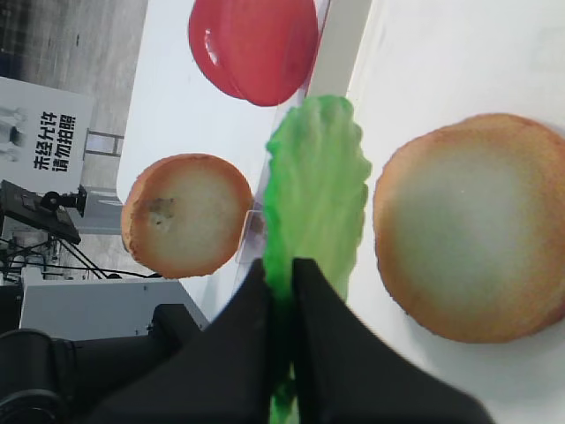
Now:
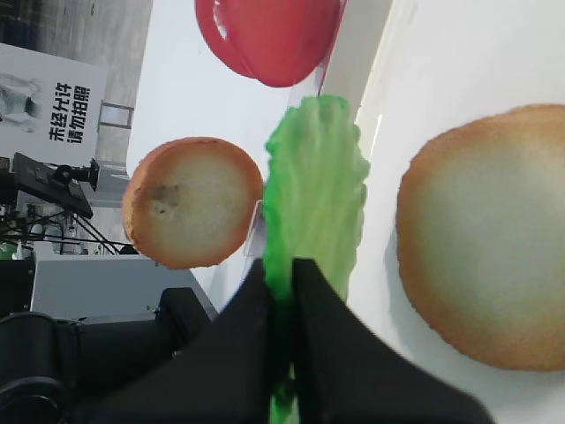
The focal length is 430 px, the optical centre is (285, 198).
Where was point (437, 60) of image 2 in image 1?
[403, 80]
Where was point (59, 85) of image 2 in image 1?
[45, 114]
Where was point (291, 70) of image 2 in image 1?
[276, 90]
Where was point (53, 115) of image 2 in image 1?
[38, 144]
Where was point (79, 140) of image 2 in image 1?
[65, 169]
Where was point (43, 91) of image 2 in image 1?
[28, 120]
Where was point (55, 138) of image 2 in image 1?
[39, 166]
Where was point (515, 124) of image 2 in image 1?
[467, 130]
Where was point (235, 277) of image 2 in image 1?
[227, 288]
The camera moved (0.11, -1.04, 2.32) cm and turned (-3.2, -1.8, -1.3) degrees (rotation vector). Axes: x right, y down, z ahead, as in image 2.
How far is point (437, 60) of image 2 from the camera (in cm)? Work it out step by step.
Match in image 1: (403, 80)
Lens distortion: small
With the camera's turn undone = (403, 80) rotated by (3.2, 1.8, 1.3) degrees = (423, 55)
Parallax in x = 423 - 437 = -14 px
Pixels from centre = 423 - 285 = 138 px
Depth = (focal length * move right - pixels from centre * move ahead) / parallax = (430 * 0.11 - 138 * 2.32) / (-14) = (47.3 - 320.16) / (-14) = -272.86 / (-14) = 19.5 cm
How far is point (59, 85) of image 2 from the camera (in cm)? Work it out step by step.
Match in image 1: (45, 114)
Lens distortion: small
With the camera's turn undone = (45, 114) rotated by (3.2, 1.8, 1.3) degrees = (62, 85)
Parallax in x = 62 - 59 = 3 px, too small to triangulate
Depth by eye ~ 280.3 cm
